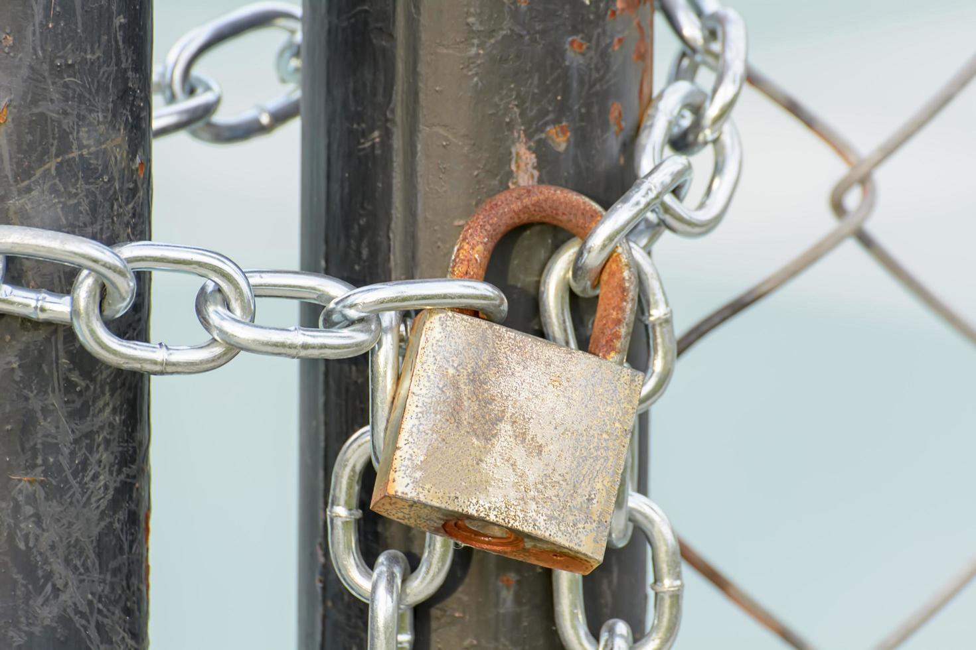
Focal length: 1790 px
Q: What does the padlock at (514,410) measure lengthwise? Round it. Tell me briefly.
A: Looks like 3 in.
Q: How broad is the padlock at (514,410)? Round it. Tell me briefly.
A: 2 in wide.
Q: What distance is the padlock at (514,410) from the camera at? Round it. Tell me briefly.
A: Looks like 13 in.
